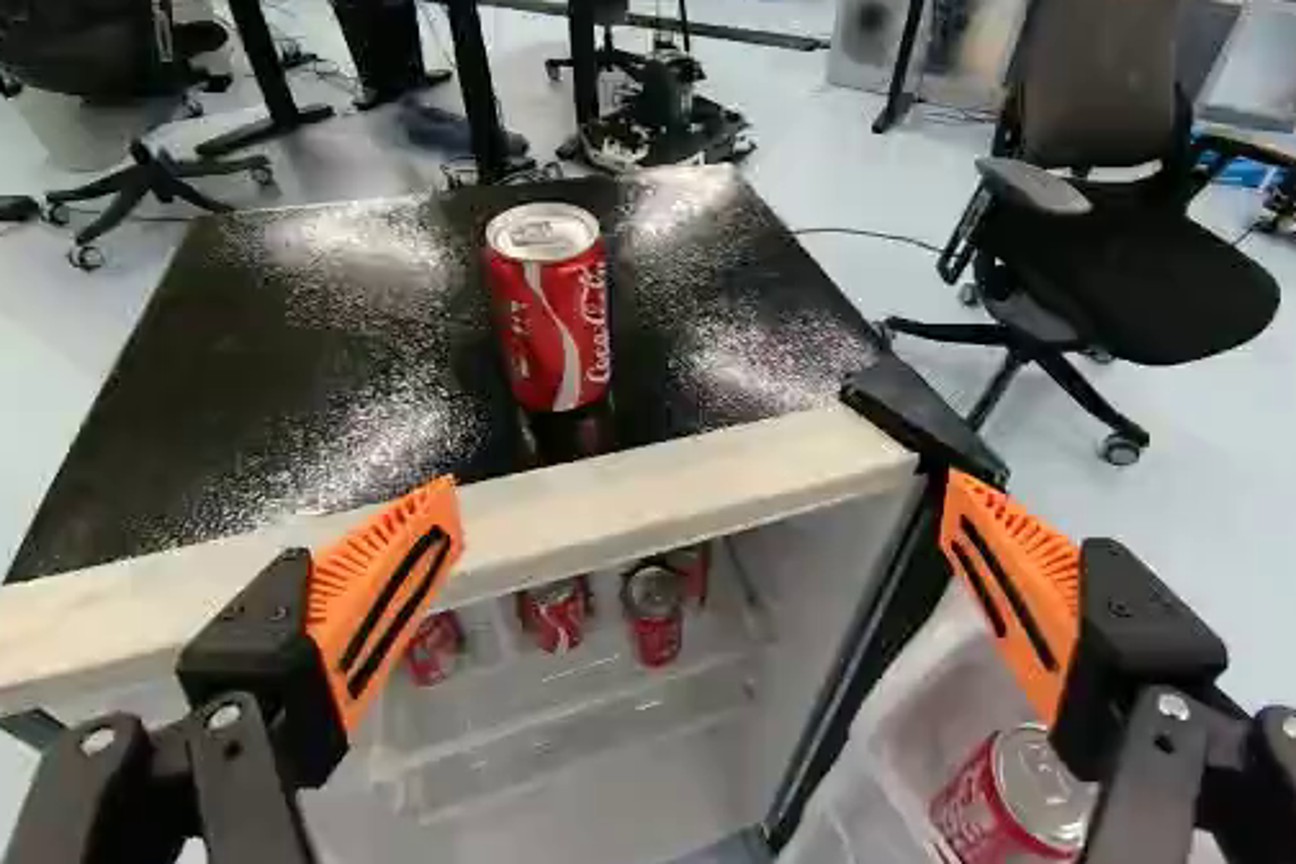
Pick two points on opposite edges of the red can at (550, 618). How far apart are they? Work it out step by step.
Actual size ≈ 6.0 cm
Opposite edges: (525, 625), (587, 609)
Apparent size = sqrt((587 - 525)^2 + (625 - 609)^2) = 64 px
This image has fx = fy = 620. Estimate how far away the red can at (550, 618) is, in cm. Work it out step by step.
Depth = focal length * actual size / apparent size = 620 * 6.0 / 64 = 58.1 cm
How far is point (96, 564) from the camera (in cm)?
26.1
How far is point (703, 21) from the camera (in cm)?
431.8
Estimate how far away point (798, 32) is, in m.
4.184
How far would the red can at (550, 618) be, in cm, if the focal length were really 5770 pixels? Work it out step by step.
Depth = focal length * actual size / apparent size = 5770 * 6.0 / 64 = 540.9 cm
